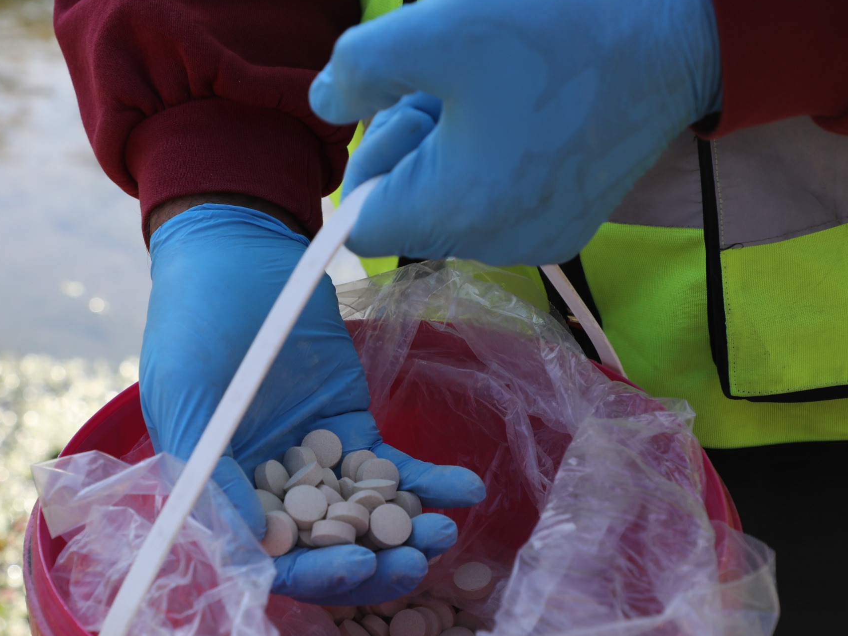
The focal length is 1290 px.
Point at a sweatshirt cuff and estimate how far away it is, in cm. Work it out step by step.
Position in the image: (228, 156)
Edge pixels: (126, 146), (327, 167)
Size in the image = sqrt((327 - 126)^2 + (167 - 146)^2) = 202 px
Real size: about 9.2 cm
Depth = focal length * real size / size in the image = 1290 * 9.2 / 202 = 58.8 cm
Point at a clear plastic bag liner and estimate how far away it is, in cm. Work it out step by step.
Position in the image: (554, 608)
Edge pixels: (80, 618), (769, 552)
Size in the image = sqrt((769 - 80)^2 + (618 - 552)^2) = 692 px
Real size: about 24.2 cm
Depth = focal length * real size / size in the image = 1290 * 24.2 / 692 = 45.1 cm
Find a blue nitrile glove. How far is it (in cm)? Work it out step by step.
Position in the image: (288, 402)
Edge pixels: (166, 222), (407, 590)
Size in the image = sqrt((407 - 166)^2 + (590 - 222)^2) = 440 px
Real size: about 18.8 cm
Depth = focal length * real size / size in the image = 1290 * 18.8 / 440 = 55.1 cm
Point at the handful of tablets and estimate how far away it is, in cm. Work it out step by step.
Position in the image: (333, 498)
Edge pixels: (258, 489), (421, 508)
Size in the image = sqrt((421 - 258)^2 + (508 - 489)^2) = 164 px
Real size: about 6.7 cm
Depth = focal length * real size / size in the image = 1290 * 6.7 / 164 = 52.7 cm
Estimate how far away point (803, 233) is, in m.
0.490
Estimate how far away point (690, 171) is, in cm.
50.1
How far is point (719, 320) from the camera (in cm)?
50.0
